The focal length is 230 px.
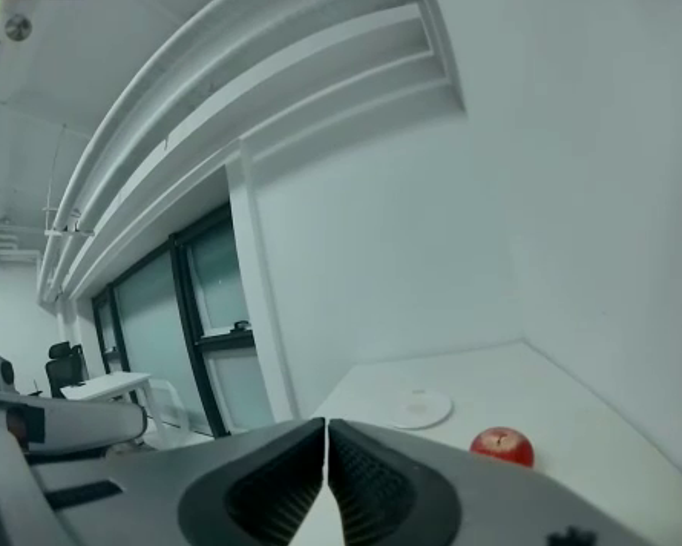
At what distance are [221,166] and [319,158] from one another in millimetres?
546

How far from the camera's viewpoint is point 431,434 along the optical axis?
1.111 ft

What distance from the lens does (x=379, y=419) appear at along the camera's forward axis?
424mm

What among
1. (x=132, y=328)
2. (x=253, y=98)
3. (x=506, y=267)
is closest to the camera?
(x=506, y=267)

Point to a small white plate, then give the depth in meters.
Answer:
[422, 407], 0.428 meters

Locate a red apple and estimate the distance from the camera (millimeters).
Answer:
[501, 448], 189 millimeters

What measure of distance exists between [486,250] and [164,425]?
10.002 ft

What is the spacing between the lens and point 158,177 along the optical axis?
1.231m

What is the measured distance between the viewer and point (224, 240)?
58.91 inches

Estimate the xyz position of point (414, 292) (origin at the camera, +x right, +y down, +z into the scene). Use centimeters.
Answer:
(25.7, 6.4, 78.9)

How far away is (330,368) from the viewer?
0.888m

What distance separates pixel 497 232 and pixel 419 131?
46.0 cm

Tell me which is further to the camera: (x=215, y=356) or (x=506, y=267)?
(x=215, y=356)

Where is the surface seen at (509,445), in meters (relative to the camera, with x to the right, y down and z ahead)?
(0.199, 0.190, 0.189)

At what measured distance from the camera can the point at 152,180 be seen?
123.3cm

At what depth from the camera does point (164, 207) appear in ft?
4.074

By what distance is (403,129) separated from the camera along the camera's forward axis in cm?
81.2

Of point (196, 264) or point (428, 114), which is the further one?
point (196, 264)

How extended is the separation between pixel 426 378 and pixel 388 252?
0.442 metres
